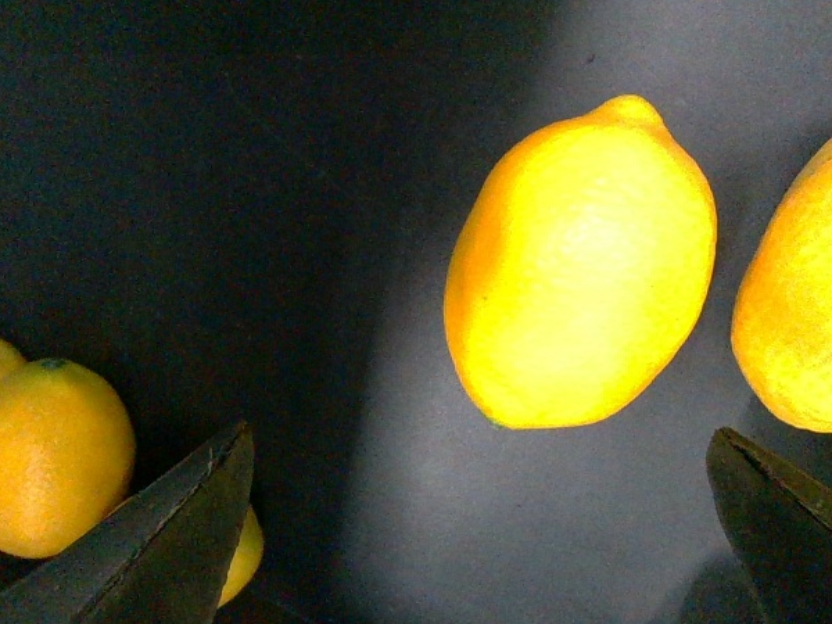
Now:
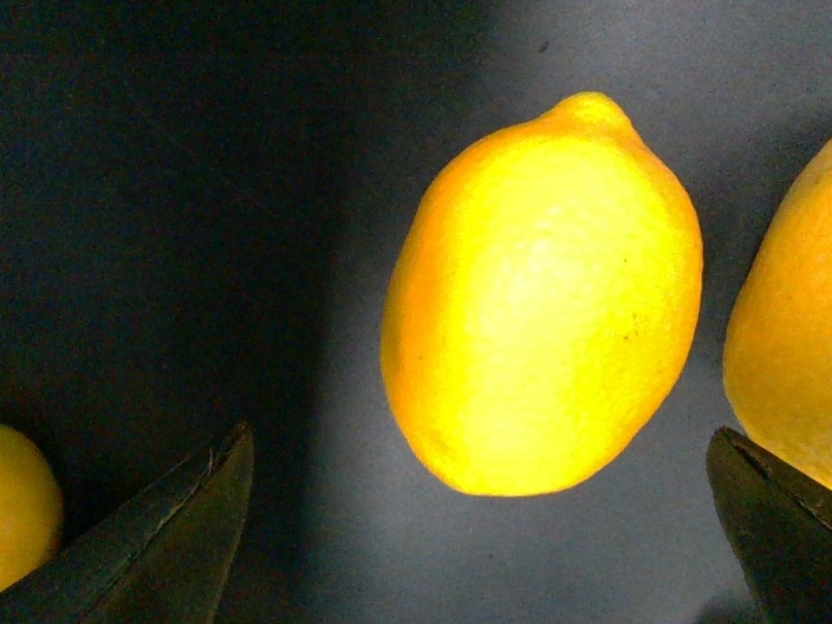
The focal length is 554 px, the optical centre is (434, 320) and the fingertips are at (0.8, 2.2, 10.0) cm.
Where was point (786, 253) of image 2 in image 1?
[786, 230]
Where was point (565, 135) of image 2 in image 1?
[608, 126]
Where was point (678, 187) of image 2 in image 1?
[699, 174]
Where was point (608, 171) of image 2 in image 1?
[642, 155]
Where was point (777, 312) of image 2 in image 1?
[775, 277]
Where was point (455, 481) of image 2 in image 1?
[497, 415]
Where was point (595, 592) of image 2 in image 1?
[611, 543]
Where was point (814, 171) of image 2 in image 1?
[812, 165]
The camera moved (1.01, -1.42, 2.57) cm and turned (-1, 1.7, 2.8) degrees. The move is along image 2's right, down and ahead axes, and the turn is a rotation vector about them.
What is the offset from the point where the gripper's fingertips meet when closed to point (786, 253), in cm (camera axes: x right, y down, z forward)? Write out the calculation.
Match in image 1: (786, 230)
Lens distortion: small
Without the rotation = (786, 230) rotated by (1, -1.7, -2.8) degrees = (759, 205)
Disparity in y = 205 - 253 = -48 px
Pixels from centre = 205 - 320 = -115 px
Depth = (focal length · move down - pixels from centre · move ahead) / disparity = (554 · (-1.42) - (-115) · 2.57) / (-48) = (-786.68 - (-295.55)) / (-48) = -491.13 / (-48) = 10.2 cm
Right of the camera = (x - centre x) · depth / focal length = (786 - 434) · 10.2 / 554 = 6.5 cm
Down from the camera = (y - centre y) · depth / focal length = (253 - 320) · 10.2 / 554 = -1.2 cm
Offset = (right, down, depth) - fingertips = (6.5, -1.2, 10.2) - (0.8, 2.2, 10.0) = (5.7, -3.4, 0.2) cm
Between the fingers? no
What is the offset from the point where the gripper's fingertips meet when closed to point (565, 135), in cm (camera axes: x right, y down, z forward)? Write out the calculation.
Match in image 1: (608, 126)
Lens distortion: small
Without the rotation = (608, 126) rotated by (1, -1.7, -2.8) degrees = (581, 109)
Disparity in y = 109 - 135 = -26 px
Pixels from centre = 109 - 320 = -211 px
Depth = (focal length · move down - pixels from centre · move ahead) / disparity = (554 · (-1.42) - (-211) · 2.57) / (-26) = (-786.68 - (-542.27)) / (-26) = -244.41 / (-26) = 9.4 cm
Right of the camera = (x - centre x) · depth / focal length = (565 - 434) · 9.4 / 554 = 2.2 cm
Down from the camera = (y - centre y) · depth / focal length = (135 - 320) · 9.4 / 554 = -3.1 cm
Offset = (right, down, depth) - fingertips = (2.2, -3.1, 9.4) - (0.8, 2.2, 10.0) = (1.4, -5.3, -0.6) cm
Between the fingers? no
